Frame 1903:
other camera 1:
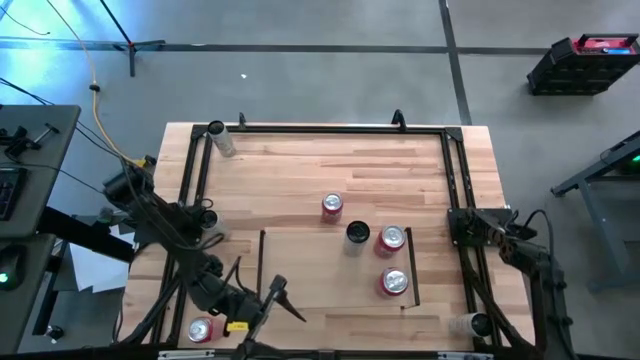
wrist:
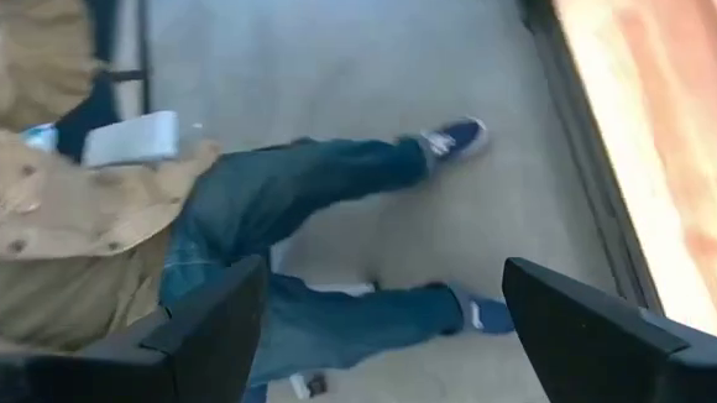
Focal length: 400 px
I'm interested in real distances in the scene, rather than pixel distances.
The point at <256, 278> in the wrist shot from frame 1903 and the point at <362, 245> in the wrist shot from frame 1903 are 1.20 m apart.
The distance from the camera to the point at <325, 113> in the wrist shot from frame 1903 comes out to 1.44 m.
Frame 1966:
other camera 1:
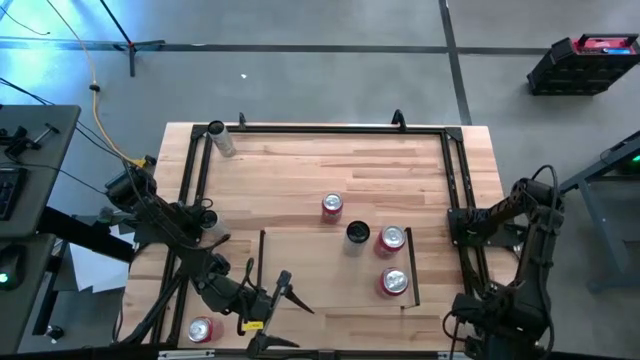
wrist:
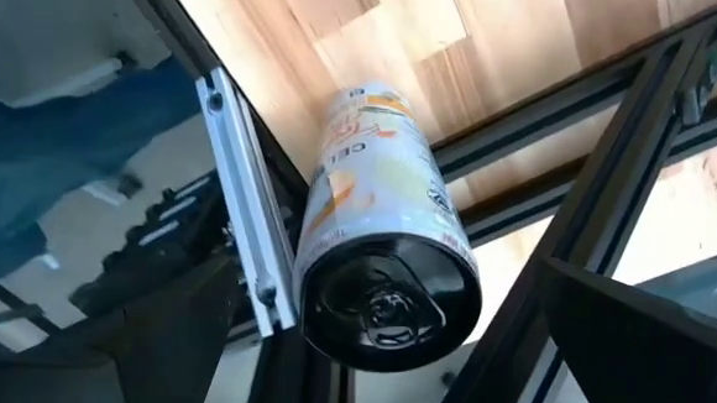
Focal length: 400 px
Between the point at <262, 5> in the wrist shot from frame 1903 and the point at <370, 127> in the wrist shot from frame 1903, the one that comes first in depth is the point at <370, 127> in the wrist shot from frame 1903.
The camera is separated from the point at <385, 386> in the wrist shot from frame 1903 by 1.20 m.
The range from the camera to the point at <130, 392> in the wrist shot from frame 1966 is 0.06 m.
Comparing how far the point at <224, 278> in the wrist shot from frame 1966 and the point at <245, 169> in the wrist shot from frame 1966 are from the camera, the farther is the point at <245, 169> in the wrist shot from frame 1966.
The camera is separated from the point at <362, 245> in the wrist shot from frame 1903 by 1.29 m.
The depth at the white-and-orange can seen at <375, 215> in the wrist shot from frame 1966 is 0.11 m.
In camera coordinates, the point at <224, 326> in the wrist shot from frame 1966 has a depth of 0.10 m.
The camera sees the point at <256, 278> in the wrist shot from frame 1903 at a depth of 0.09 m.
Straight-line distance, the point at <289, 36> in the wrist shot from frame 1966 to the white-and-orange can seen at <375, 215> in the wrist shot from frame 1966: 0.16 m.
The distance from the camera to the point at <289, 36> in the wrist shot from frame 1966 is 0.23 m.
